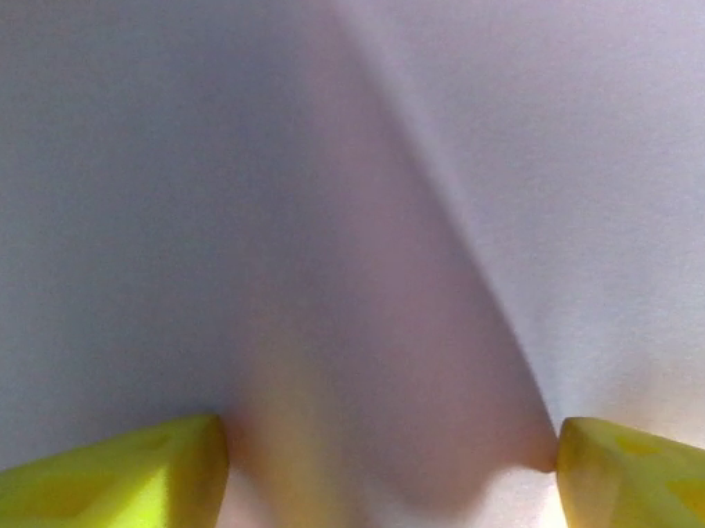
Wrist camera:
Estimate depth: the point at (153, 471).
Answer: Approx. 0.073 meters.
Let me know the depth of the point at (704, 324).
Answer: Approx. 0.086 meters.
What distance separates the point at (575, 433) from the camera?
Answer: Approx. 0.084 meters.
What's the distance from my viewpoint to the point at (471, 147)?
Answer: Approx. 0.081 meters.
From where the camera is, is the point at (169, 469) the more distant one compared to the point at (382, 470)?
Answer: No.
